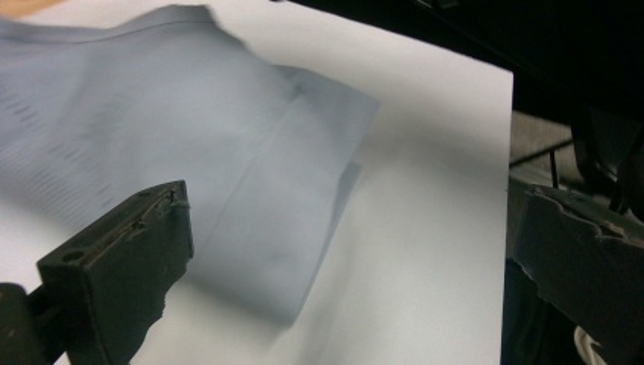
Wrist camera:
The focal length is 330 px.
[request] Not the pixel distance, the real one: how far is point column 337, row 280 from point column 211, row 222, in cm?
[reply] 8.4 cm.
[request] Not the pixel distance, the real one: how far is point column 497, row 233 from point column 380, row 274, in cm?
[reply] 10.0 cm.
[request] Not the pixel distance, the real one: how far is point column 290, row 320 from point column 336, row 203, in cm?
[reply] 8.5 cm.
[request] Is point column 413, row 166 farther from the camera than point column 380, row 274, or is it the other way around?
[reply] Point column 413, row 166.
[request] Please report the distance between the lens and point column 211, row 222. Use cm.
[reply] 19.5 cm.
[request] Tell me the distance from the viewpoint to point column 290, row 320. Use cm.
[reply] 18.4 cm.
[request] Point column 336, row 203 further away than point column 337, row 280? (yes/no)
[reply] Yes.
